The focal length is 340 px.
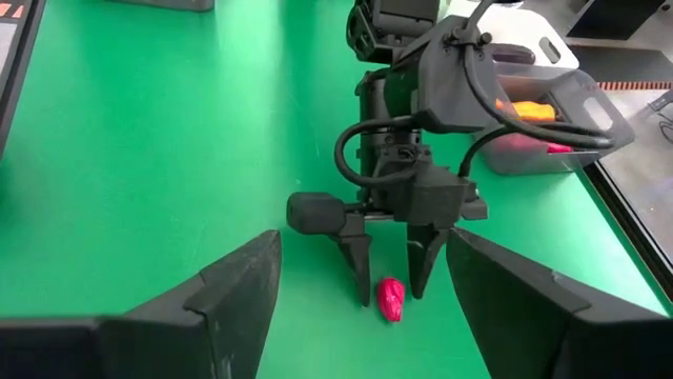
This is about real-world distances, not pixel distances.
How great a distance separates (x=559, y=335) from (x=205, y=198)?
0.341m

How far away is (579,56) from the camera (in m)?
2.907

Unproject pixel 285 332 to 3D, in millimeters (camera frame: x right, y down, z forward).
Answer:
(-46, 125, 300)

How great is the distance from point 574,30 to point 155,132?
384.4cm

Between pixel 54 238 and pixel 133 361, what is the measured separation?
351 millimetres

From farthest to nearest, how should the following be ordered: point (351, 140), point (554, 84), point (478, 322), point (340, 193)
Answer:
point (554, 84) > point (351, 140) > point (340, 193) > point (478, 322)

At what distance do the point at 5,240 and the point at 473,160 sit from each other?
520mm

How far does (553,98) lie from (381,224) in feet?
1.343

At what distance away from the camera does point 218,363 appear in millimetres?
61

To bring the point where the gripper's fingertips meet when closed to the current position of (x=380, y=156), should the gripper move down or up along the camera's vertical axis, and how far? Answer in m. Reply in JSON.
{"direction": "up", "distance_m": 0.047}

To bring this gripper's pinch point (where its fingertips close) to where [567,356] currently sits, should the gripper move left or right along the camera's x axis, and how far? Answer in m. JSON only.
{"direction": "right", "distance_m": 0.032}

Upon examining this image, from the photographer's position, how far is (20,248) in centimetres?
29.3

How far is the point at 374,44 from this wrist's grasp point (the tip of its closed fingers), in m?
0.219

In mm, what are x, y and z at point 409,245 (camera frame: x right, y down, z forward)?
(72, 56, 344)

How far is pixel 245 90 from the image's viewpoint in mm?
450

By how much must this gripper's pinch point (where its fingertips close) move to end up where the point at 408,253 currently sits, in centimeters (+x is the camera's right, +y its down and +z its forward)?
(6.1, 4.5, 23.7)

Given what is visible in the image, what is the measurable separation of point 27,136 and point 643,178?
3.006m

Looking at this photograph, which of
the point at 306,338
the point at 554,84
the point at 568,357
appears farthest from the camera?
the point at 554,84

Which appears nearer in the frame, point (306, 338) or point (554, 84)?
point (306, 338)

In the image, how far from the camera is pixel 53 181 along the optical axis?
0.330m

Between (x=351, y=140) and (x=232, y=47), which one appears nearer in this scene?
(x=351, y=140)

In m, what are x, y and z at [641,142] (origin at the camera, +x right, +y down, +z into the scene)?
(2.220, -0.344, 2.465)

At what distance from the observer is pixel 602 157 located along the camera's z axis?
0.492 metres

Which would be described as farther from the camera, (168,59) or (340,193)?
(168,59)

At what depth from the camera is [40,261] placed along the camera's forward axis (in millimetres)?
291

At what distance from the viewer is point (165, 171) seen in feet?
1.187

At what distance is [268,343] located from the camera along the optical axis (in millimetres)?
293
